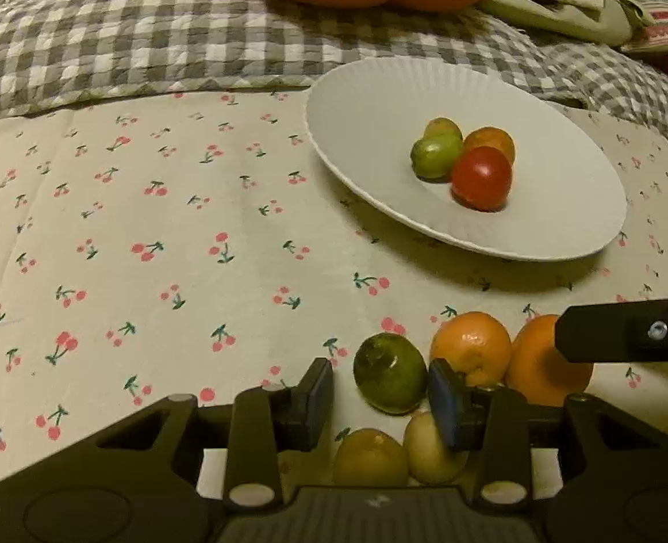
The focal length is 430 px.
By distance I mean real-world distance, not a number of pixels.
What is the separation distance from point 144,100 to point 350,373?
0.259m

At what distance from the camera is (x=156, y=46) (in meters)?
0.286

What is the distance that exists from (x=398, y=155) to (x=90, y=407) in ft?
0.753

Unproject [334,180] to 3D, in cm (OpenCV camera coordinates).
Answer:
(0.0, -5.5, 25.7)

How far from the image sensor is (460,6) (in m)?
0.341

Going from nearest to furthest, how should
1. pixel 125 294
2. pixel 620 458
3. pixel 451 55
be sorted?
pixel 620 458 < pixel 125 294 < pixel 451 55

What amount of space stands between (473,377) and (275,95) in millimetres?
258

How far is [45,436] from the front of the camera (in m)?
0.139

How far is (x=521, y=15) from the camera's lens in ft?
1.569

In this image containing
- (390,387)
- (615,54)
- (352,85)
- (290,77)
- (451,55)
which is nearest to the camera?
(390,387)

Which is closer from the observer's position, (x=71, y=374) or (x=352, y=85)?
(x=71, y=374)

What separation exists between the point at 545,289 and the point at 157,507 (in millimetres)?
221

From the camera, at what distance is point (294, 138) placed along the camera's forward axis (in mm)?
284

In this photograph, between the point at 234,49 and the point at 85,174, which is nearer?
the point at 85,174

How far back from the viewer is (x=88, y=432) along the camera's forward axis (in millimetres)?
145

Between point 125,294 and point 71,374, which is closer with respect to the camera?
point 71,374

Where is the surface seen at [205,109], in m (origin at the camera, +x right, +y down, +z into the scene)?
(-0.099, -0.120, 0.296)

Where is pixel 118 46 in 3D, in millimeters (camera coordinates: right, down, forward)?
(-178, -177, 278)

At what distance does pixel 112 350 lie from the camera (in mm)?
170

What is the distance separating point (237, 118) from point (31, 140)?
0.167 meters

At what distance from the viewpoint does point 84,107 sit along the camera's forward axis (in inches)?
11.14

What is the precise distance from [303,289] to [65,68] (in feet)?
0.904

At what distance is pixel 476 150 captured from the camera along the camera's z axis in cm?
24.0
